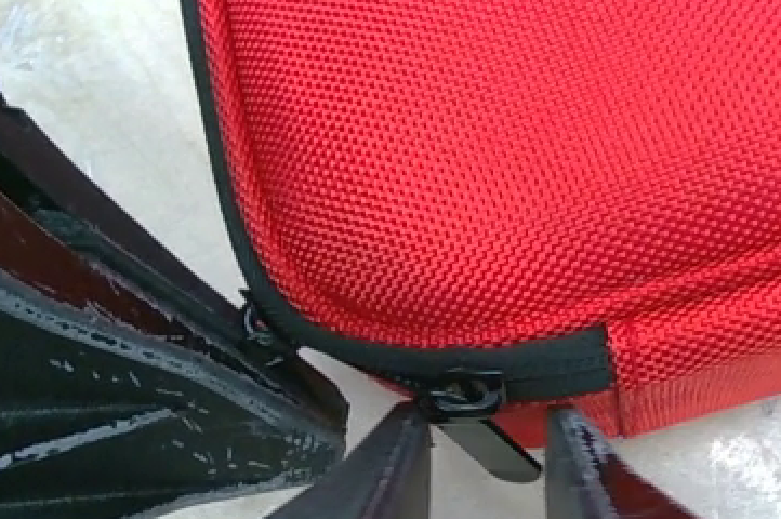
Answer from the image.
The estimated depth of the case at pixel 652,46 from the camera is 13 centimetres.
Relative to the gripper, the case at pixel 652,46 is on the right.
